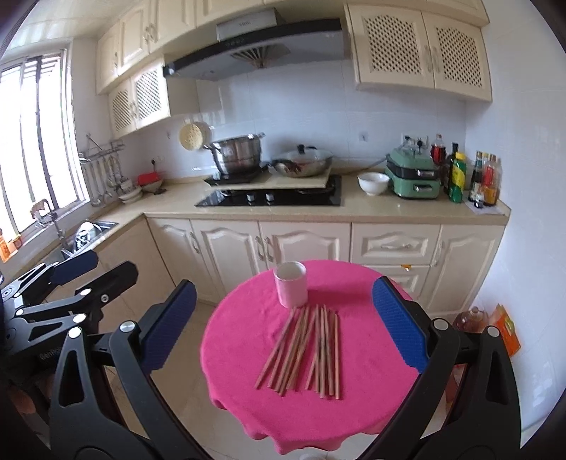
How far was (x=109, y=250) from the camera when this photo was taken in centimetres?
91.2

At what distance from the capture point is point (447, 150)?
3.429ft

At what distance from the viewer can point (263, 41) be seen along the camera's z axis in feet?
2.199

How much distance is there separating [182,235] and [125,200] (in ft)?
2.495

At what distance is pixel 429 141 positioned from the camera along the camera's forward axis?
1.066m

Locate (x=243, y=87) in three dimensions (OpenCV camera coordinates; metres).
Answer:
(-0.272, -0.862, 1.237)

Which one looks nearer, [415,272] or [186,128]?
[415,272]

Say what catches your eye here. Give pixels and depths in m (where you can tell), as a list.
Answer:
- chopsticks (318, 350): 0.421 m
- cloth (367, 382): 0.329 m
- oil bottle (470, 318)
- cup (290, 289): 0.527 m

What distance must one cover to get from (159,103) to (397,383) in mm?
1694

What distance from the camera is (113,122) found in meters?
1.265

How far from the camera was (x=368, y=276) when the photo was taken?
626 millimetres

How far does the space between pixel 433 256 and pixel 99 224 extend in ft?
6.464

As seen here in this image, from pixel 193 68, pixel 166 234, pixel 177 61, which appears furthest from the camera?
pixel 166 234

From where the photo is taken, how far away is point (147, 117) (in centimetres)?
116.3

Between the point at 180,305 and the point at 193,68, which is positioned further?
the point at 193,68

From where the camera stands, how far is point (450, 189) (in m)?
0.828

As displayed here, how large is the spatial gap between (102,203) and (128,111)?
2.455 ft

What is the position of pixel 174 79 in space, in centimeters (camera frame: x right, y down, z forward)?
(-71.9, -90.3, 107.2)
